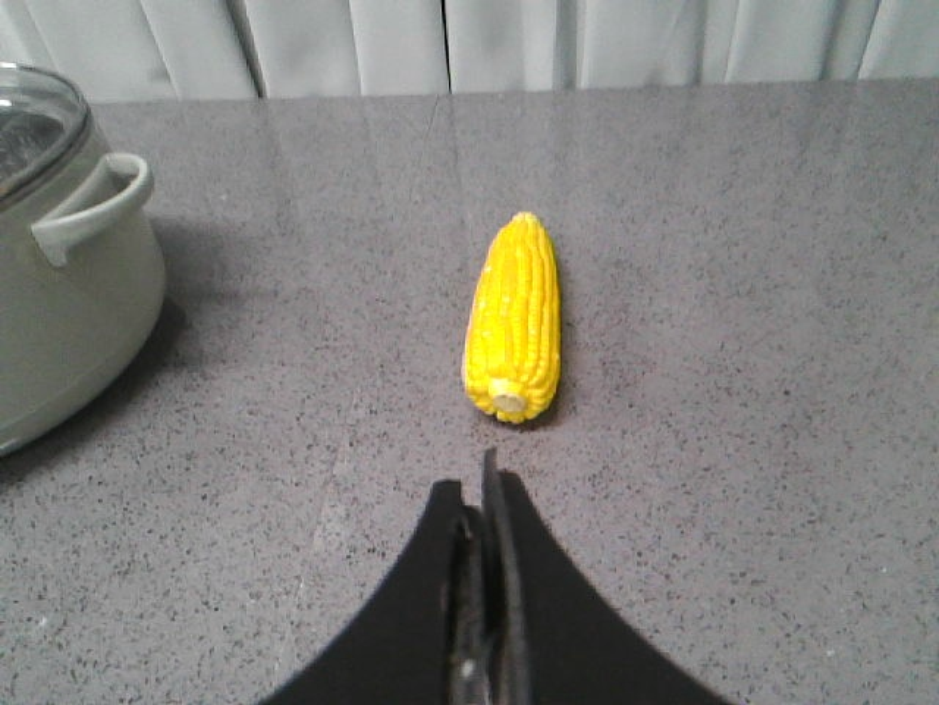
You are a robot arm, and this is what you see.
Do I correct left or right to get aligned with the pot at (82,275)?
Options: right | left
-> left
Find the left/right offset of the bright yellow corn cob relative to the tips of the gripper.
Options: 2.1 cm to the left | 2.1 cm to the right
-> 2.1 cm to the right
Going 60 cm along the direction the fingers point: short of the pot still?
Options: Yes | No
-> No
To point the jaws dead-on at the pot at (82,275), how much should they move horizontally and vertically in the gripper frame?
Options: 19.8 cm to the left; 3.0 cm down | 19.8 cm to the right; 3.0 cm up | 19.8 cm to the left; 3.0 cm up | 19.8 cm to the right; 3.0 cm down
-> 19.8 cm to the left; 3.0 cm down
